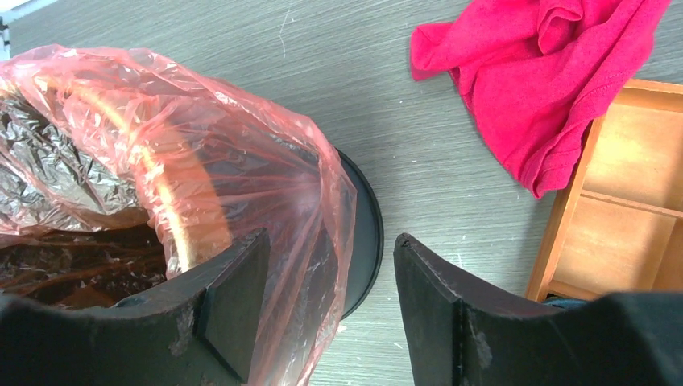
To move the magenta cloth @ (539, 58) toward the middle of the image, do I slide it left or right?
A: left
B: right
A: left
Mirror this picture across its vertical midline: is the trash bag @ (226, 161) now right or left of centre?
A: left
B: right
B: right
